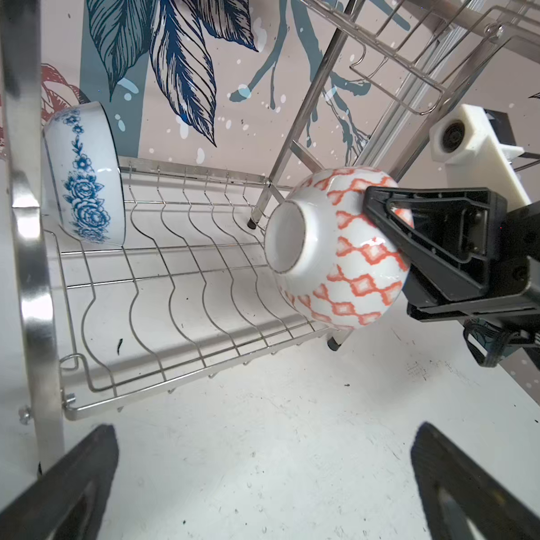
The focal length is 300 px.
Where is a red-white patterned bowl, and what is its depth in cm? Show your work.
Position in the image: (337, 265)
Edge pixels: (267, 260), (389, 241)
Size in pixels = √((389 − 267)² + (260 − 241)²) = 123 px
Actual size ≈ 8.0 cm
Depth = focal length × actual size ÷ size in pixels = 300 × 8.0 ÷ 123 = 19.5 cm
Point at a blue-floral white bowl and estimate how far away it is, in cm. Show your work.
Position in the image: (76, 132)
Edge pixels: (52, 184), (119, 171)
Size in pixels = √((119 − 52)² + (184 − 171)²) = 68 px
Actual size ≈ 4.8 cm
Depth = focal length × actual size ÷ size in pixels = 300 × 4.8 ÷ 68 = 21.2 cm
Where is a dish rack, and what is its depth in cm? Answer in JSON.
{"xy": [178, 300], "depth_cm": 34.2}
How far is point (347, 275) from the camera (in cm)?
18.2
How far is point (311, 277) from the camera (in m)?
0.193
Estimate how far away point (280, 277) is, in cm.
21.1
